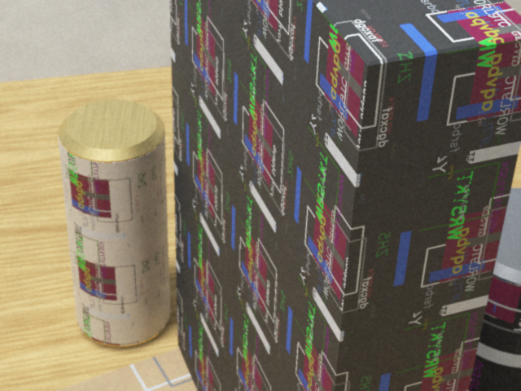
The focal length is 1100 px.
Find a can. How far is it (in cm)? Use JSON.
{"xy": [116, 220], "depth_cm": 55.1}
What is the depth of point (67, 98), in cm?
80.9
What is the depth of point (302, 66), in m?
0.340
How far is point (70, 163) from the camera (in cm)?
53.9
